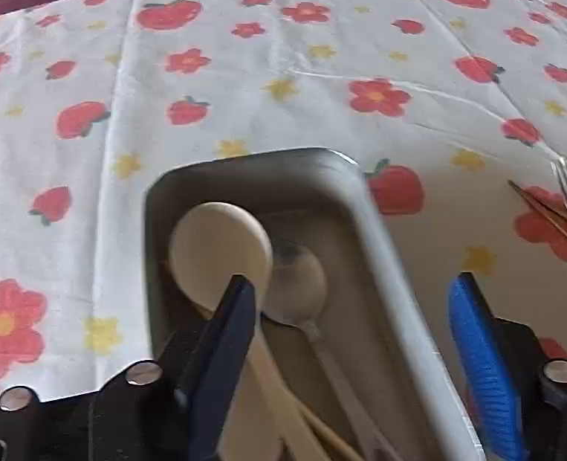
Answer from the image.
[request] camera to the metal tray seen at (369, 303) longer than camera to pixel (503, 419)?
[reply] yes
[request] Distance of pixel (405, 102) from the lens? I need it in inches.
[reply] Depth: 15 in.
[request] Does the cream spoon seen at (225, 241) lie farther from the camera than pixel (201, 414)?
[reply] yes
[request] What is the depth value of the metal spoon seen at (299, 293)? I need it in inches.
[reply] 10 in.
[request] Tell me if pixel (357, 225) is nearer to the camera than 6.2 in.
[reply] no
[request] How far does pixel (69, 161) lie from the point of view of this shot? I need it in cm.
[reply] Depth: 34 cm.
